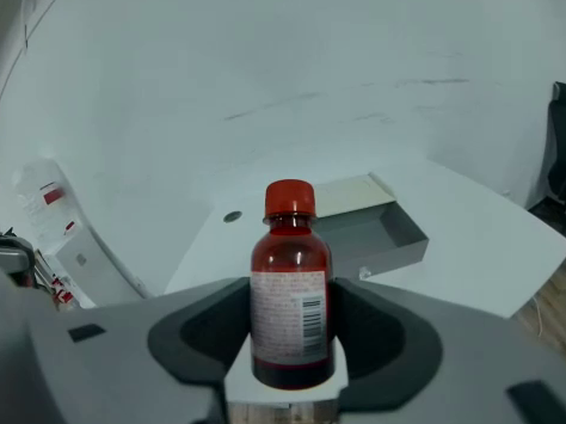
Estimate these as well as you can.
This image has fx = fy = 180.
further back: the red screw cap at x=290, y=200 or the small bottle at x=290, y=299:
the red screw cap
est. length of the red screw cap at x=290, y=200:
3 cm
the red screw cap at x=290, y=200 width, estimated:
2 cm
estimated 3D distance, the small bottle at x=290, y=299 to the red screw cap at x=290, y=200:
5 cm
